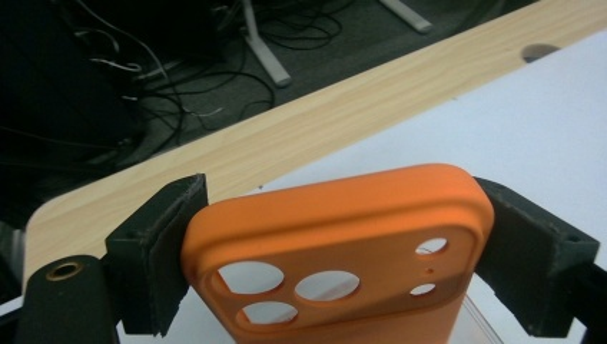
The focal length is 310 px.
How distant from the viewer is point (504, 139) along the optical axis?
0.258 metres

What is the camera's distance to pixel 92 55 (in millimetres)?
1113

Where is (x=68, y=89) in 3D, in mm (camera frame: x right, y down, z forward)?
(-705, -246, 926)

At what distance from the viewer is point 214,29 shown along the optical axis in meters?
1.156

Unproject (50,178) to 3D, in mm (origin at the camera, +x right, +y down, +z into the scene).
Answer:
(-843, 25, 1031)

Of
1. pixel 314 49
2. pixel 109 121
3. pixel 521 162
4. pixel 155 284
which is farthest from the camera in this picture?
pixel 314 49

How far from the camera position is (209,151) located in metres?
0.312

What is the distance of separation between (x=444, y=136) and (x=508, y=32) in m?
0.217

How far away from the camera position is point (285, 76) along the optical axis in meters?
1.315

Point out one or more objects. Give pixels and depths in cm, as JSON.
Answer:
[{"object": "orange phone case", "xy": [344, 251], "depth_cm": 6.9}]

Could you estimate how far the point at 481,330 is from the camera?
183 millimetres

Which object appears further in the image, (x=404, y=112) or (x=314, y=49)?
(x=314, y=49)

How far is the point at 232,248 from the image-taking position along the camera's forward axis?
0.224ft

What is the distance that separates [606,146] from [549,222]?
0.263 meters

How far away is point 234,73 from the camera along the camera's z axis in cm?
140.6

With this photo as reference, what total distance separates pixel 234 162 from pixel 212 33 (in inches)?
41.12

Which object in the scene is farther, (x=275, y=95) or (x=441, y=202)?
(x=275, y=95)

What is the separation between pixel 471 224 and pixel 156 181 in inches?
11.15
